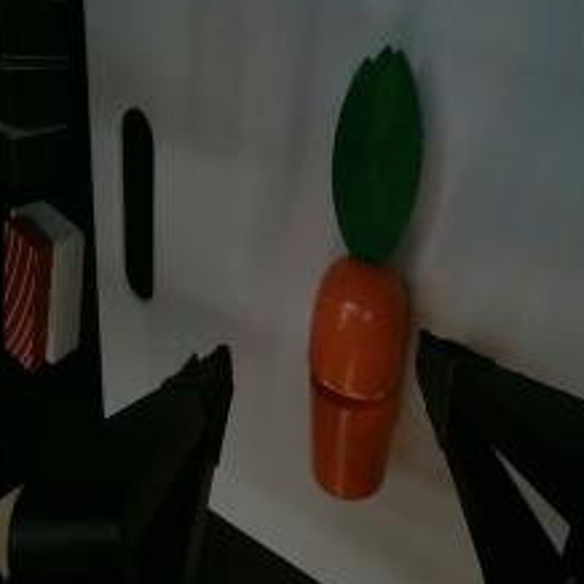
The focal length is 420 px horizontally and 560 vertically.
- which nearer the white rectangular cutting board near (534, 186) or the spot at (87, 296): the white rectangular cutting board near (534, 186)
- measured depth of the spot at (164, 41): 20.8 centimetres
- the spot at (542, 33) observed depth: 14.5 centimetres
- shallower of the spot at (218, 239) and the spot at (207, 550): the spot at (218, 239)
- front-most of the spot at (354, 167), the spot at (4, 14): the spot at (354, 167)
